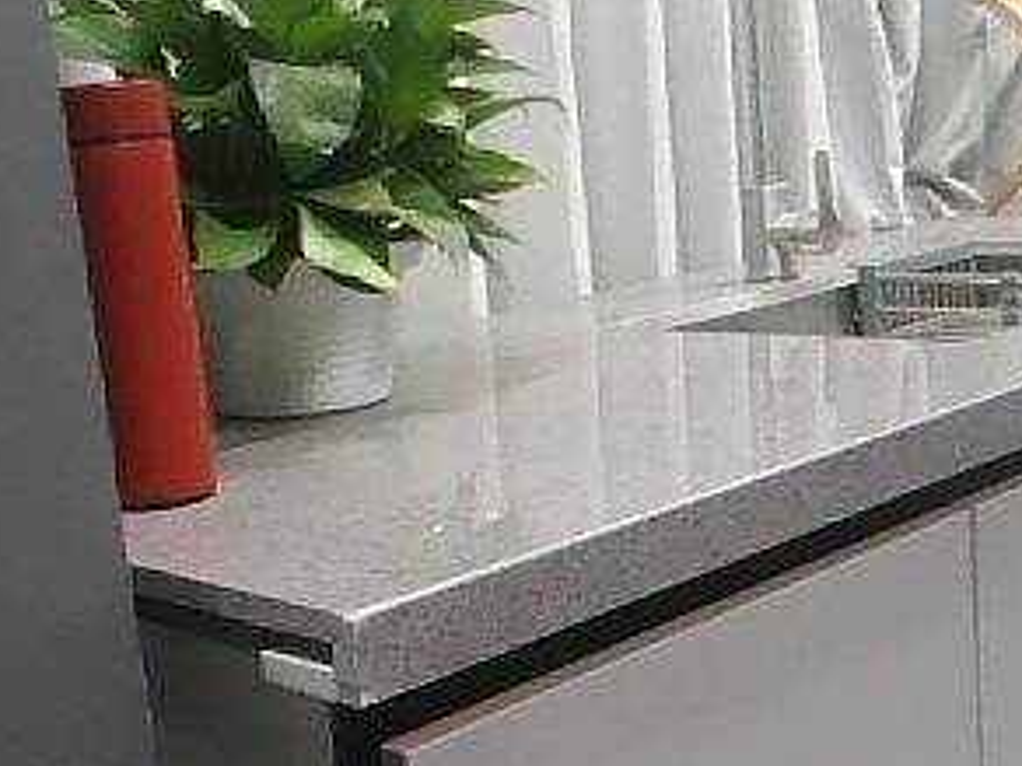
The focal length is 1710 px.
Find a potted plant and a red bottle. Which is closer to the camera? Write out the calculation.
Potted plant: pixel (295, 110), depth ≈ 102.9 cm
Red bottle: pixel (141, 288), depth ≈ 90.3 cm
Compare the depths: 90.3 < 102.9
Closer: red bottle
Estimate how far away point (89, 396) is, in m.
0.672
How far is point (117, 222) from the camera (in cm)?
88.9
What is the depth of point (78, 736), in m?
0.692
